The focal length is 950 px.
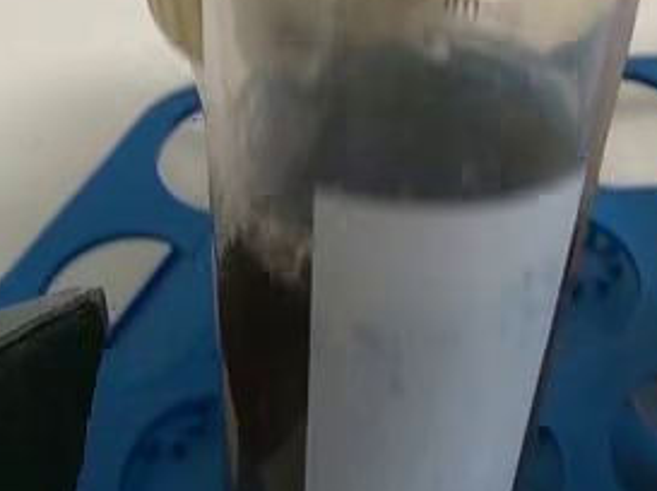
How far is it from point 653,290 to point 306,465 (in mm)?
93

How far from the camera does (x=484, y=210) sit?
6.0 centimetres

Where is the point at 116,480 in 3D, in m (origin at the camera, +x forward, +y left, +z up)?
(0.126, 0.028, -0.031)

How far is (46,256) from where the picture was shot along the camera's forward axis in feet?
0.50

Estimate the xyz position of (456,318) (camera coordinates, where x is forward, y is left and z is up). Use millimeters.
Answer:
(63, -8, -5)

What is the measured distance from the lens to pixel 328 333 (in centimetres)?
6.6

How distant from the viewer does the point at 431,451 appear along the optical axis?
0.07m

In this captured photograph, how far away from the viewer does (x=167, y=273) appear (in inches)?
5.98

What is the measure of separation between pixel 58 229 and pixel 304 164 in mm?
105

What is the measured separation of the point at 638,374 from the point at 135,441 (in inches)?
2.88

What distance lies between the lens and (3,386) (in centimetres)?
7.5

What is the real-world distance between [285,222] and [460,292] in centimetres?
1.3

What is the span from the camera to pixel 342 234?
2.42 inches

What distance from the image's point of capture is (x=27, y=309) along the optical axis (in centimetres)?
9.0

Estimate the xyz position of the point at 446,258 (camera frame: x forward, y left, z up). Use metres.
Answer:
(0.061, -0.008, -0.001)

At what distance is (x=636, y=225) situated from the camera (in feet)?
0.51
